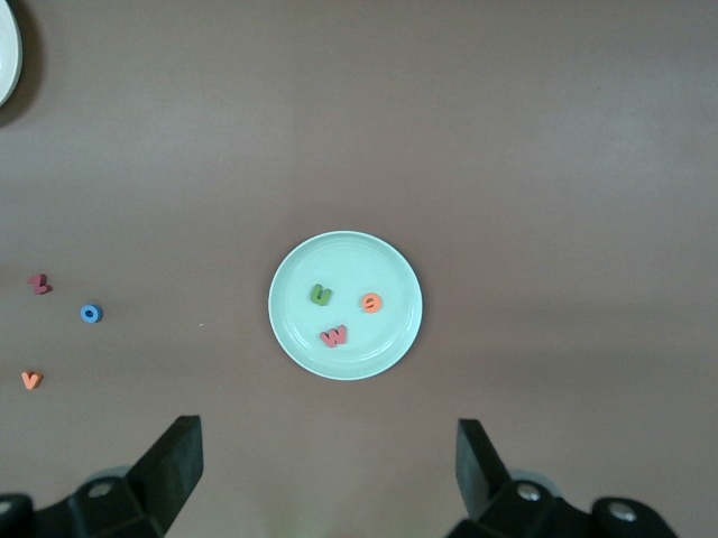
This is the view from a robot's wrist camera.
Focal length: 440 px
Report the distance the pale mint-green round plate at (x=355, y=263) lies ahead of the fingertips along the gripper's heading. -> about 16.1 inches
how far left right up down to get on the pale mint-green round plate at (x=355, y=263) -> 0.2 inches right; 0.9 inches up
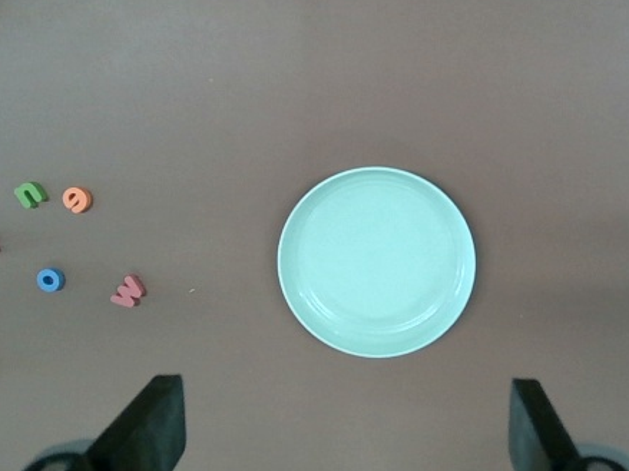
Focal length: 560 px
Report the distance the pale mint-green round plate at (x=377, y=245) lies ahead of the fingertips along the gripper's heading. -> about 15.9 inches
